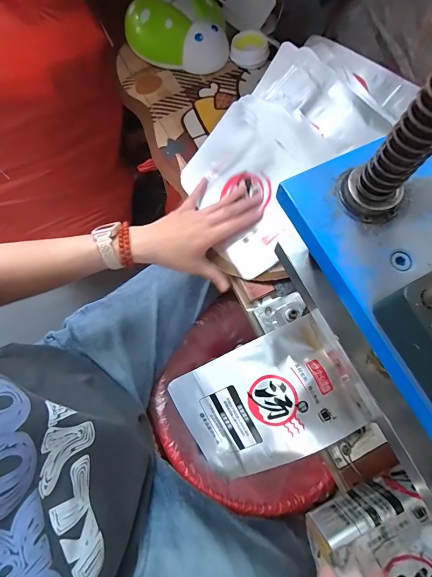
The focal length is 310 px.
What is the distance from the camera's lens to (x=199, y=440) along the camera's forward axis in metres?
0.33

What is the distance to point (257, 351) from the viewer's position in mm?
317

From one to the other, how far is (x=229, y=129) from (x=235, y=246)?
6.03 inches

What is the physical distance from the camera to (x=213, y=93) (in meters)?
0.49

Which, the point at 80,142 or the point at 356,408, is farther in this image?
the point at 80,142

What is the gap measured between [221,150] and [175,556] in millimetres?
543

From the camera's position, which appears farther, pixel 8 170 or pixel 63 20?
pixel 8 170

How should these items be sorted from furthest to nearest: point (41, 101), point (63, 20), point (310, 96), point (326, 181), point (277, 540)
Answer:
point (41, 101), point (63, 20), point (277, 540), point (310, 96), point (326, 181)

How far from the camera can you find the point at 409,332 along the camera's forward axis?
0.441 ft

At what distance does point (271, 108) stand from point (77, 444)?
44.2 centimetres

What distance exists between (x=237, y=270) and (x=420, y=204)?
25.1 cm

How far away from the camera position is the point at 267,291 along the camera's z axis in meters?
0.40

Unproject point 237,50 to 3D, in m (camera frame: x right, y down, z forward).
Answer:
(0.034, -0.375, 0.488)

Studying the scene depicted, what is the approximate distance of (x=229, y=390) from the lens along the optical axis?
0.31m

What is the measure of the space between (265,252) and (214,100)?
0.27 m

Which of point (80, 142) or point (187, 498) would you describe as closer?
point (187, 498)

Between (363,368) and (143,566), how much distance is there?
0.40m

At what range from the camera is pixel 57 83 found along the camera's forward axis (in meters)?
0.59

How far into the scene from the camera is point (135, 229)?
0.38 metres

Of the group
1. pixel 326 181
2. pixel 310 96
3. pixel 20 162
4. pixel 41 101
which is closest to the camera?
pixel 326 181

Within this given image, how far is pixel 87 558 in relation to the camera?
0.25 m

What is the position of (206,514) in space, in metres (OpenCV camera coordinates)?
(-0.015, 0.329, 0.451)

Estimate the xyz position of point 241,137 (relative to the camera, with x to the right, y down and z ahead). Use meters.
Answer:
(0.034, -0.197, 0.406)
